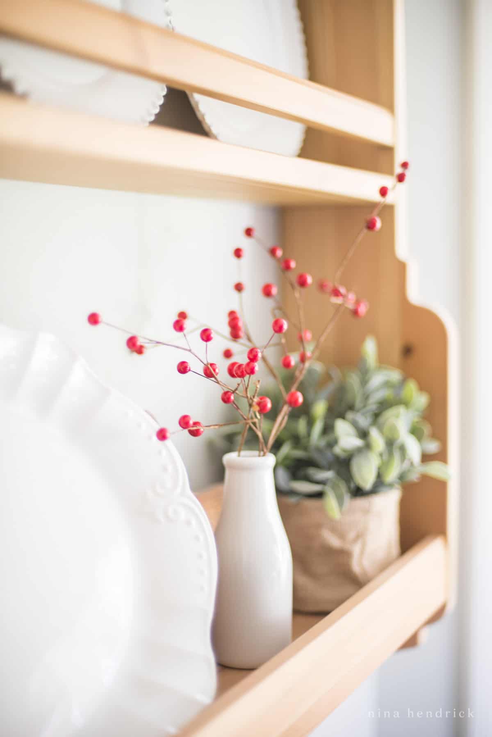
> Longest visible extent of the vase rim?
Roughly 40mm.
> What's the actual width across the white milk bottle vase at pixel (251,566)?
Approximately 54mm.
> Measure longest side of the white milk bottle vase at pixel (251,566).
around 162mm
> What depth does the camera see the white milk bottle vase at pixel (251,566) at?
Roughly 784mm.
